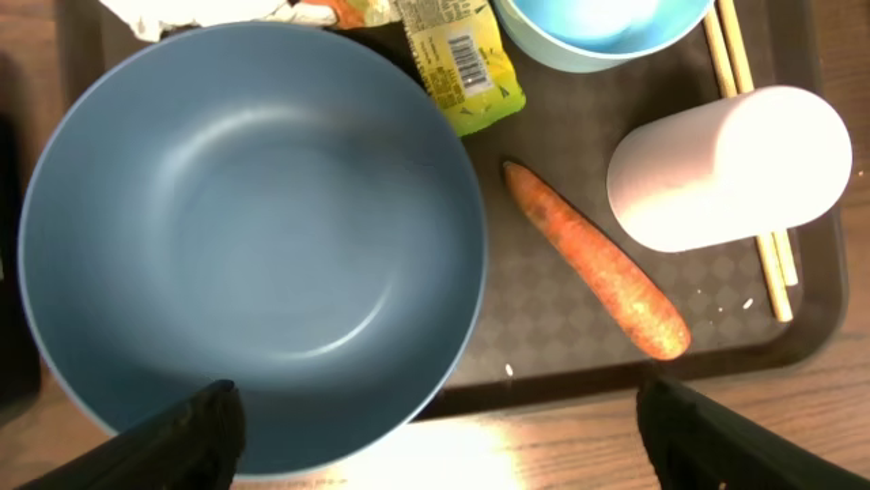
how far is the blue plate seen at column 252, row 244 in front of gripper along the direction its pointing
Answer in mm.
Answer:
About 141 mm
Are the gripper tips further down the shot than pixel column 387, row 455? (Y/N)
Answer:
N
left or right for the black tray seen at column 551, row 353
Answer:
Right
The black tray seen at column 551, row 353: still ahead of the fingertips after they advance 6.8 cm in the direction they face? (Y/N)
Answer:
Y
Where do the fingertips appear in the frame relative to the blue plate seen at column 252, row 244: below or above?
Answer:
Below
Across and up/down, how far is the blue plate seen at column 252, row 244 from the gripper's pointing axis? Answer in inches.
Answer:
3.9 in left, then 1.2 in down
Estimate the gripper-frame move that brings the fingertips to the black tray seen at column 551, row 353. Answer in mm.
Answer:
64 mm right, then 93 mm down, then 128 mm forward
